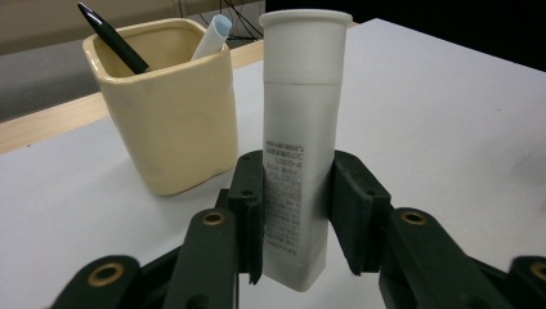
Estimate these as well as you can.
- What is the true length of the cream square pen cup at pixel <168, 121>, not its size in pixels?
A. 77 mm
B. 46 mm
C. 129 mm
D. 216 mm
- C
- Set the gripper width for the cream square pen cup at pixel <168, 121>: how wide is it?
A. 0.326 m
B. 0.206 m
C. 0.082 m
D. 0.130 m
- C
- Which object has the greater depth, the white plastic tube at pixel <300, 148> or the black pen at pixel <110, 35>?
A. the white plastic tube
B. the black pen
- B
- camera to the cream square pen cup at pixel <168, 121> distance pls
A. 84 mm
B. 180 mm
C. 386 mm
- B
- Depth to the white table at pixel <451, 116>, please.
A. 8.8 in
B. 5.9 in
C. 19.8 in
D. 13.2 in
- D
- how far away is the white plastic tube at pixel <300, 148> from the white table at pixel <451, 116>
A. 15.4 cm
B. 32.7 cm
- B
